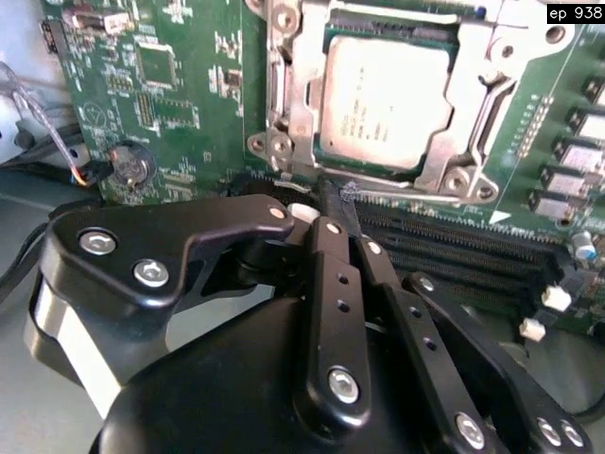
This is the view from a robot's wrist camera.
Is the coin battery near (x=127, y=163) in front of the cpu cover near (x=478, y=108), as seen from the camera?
no

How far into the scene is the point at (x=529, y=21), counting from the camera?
~10.8 cm

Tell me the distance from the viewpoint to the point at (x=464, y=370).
~9.8 cm

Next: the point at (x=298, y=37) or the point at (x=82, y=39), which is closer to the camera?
the point at (x=298, y=37)

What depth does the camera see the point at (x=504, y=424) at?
~8.3 cm

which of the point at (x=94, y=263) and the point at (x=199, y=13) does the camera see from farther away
the point at (x=199, y=13)

